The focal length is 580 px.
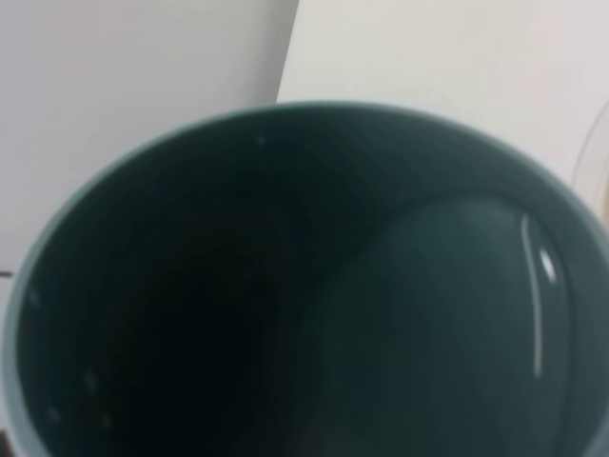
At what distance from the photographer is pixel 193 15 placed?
0.41 meters

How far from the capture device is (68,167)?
403 mm

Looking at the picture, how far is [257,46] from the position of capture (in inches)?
17.08

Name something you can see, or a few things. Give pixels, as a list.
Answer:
- tumbler (286,287)

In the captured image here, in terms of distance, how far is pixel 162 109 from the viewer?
0.42 m

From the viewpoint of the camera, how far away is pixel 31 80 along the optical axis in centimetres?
37.4

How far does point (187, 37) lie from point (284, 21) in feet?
0.24

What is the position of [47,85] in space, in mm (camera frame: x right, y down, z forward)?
(-171, -96, 380)

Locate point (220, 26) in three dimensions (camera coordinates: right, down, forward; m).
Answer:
(-0.065, -0.149, 0.420)

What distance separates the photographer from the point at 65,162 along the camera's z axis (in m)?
0.40

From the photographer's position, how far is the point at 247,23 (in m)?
0.43

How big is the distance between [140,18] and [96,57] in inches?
1.58

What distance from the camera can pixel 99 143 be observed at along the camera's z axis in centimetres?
40.7

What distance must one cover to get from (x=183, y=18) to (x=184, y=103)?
0.190ft
